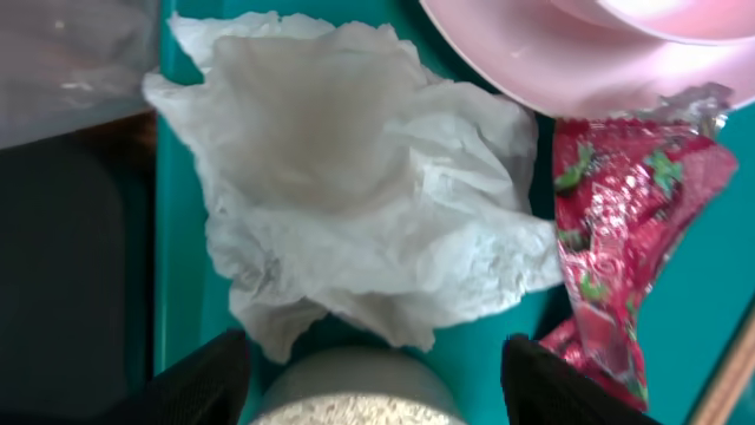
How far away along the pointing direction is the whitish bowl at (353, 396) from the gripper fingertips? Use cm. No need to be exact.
2
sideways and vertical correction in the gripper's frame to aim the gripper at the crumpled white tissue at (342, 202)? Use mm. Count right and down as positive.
-11, -21
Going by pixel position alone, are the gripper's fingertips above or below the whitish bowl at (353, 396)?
above
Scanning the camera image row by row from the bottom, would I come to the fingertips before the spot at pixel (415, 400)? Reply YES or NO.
NO
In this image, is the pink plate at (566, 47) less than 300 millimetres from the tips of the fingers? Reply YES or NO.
YES
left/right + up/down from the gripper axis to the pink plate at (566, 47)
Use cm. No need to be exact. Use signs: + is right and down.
7, -7
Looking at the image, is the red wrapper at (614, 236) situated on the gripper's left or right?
right
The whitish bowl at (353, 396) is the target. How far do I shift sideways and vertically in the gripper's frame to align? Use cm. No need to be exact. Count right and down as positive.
-1, 5
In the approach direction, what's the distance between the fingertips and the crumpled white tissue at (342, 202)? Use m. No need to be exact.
0.04
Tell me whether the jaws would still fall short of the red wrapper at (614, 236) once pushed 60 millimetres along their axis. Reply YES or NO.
NO
